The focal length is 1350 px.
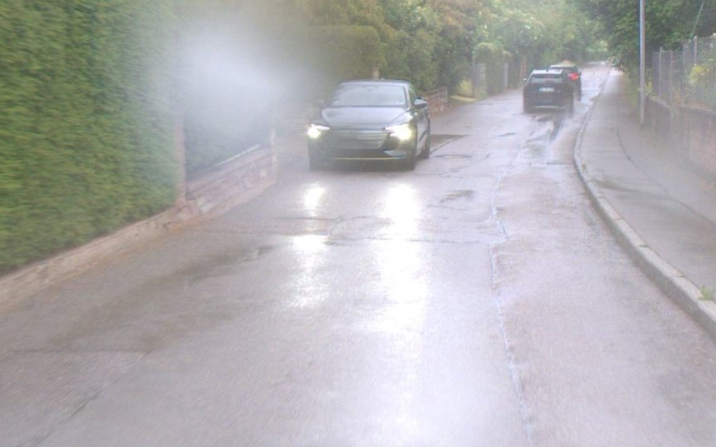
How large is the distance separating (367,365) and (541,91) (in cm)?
3994

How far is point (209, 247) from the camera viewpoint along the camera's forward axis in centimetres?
1279

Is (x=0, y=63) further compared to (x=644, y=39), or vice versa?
(x=644, y=39)

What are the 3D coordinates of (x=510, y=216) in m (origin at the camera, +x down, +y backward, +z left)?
(-0.08, -16.16, -1.84)

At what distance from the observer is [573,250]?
13.2m

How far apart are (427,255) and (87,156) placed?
348 centimetres

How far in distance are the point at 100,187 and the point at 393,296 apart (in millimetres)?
2814

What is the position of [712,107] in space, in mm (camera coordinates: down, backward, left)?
(-1634, -19755, -5270)

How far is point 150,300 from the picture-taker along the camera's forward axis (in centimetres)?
1008

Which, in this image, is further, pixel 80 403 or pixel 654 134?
pixel 654 134

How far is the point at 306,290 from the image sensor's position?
413 inches

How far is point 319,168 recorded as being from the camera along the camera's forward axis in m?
23.3

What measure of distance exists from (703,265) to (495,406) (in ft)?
14.5

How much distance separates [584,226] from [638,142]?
1321cm

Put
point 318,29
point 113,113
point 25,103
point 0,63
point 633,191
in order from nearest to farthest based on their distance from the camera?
point 0,63, point 25,103, point 113,113, point 633,191, point 318,29

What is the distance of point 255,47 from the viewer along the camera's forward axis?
17.3 metres

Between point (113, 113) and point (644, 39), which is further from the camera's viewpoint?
point (644, 39)

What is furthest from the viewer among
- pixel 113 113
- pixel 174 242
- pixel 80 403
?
pixel 174 242

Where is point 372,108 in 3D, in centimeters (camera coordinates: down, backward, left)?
(-194, -2371, -25)

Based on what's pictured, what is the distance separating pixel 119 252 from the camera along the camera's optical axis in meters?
12.0

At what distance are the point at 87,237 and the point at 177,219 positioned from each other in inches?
121

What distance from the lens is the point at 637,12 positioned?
1485 inches

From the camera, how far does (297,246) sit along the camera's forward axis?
1291cm
